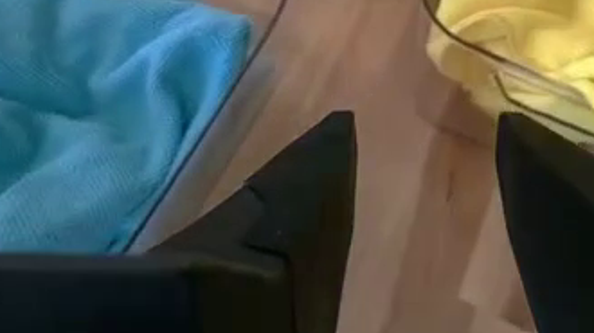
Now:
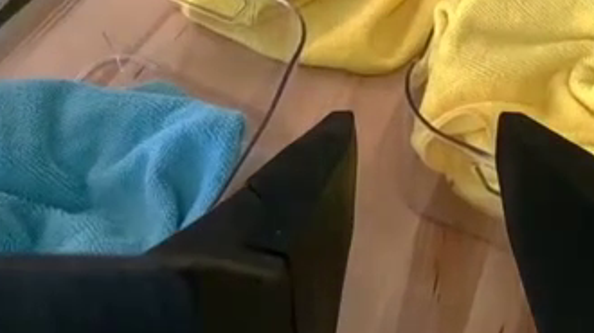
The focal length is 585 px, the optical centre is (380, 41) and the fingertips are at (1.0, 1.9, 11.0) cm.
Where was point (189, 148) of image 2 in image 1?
[192, 53]
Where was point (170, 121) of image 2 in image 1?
[171, 26]
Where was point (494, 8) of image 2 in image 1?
out of view
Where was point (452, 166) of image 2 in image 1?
[470, 75]
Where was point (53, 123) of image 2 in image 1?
[49, 28]
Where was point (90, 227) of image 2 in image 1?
[93, 134]
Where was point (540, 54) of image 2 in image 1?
out of view
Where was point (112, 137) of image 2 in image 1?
[112, 42]
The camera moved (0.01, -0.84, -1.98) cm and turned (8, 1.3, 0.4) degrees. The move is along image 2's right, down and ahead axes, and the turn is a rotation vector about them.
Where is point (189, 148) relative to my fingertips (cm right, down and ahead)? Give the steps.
Same point in image 1: (192, 53)
Lens distortion: small
With the camera's turn undone = (192, 53) rotated by (-8, -1.3, -0.4) degrees = (175, 137)
Parallax in x = 175 - 189 = -14 px
Pixels from centre = 175 - 380 = -205 px
Depth = (focal length × move right - pixels from centre × move ahead) / parallax = (585 × 0.01 - (-205) × (-1.98)) / (-14) = (5.85 - 405.9) / (-14) = -400.05 / (-14) = 28.6 cm
Right of the camera = (x - centre x) × depth / focal length = (189 - 380) × 28.6 / 585 = -9.3 cm
Down from the camera = (y - centre y) × depth / focal length = (148 - 41) × 28.6 / 585 = 5.2 cm
From the fingertips = (right, down, depth) - fingertips = (-9.3, 5.2, 28.6) - (1.0, 1.9, 11.0) = (-10.3, 3.3, 17.6) cm
If I closed now, would that point be between the fingertips? no
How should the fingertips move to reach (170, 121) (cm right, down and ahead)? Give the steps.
Same point in image 1: (171, 26)
Lens distortion: small
With the camera's turn undone = (171, 26) rotated by (-8, -1.3, -0.4) degrees = (155, 110)
Parallax in x = 155 - 170 = -15 px
Pixels from centre = 155 - 380 = -225 px
Depth = (focal length × move right - pixels from centre × move ahead) / parallax = (585 × 0.01 - (-225) × (-1.98)) / (-15) = (5.85 - 445.5) / (-15) = -439.65 / (-15) = 29.3 cm
Right of the camera = (x - centre x) × depth / focal length = (170 - 380) × 29.3 / 585 = -10.5 cm
Down from the camera = (y - centre y) × depth / focal length = (121 - 41) × 29.3 / 585 = 4.0 cm
From the fingertips = (right, down, depth) - fingertips = (-10.5, 4.0, 29.3) - (1.0, 1.9, 11.0) = (-11.5, 2.1, 18.3) cm
If I closed now, would that point be between the fingertips? no
